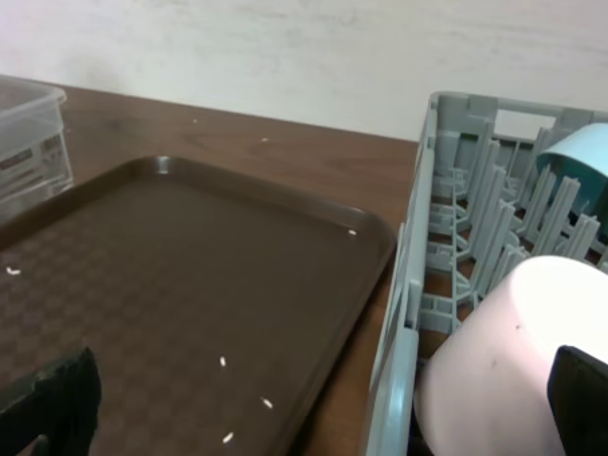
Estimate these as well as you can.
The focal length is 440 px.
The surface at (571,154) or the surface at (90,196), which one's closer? the surface at (571,154)
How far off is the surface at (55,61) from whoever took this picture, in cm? approx. 71.0 cm
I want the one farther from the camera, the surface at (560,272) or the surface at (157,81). the surface at (157,81)
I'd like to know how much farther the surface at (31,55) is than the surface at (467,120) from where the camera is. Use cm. approx. 26.1 cm
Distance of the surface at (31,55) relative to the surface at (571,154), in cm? approx. 78.7 cm
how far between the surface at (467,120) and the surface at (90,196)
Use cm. approx. 39.2 cm
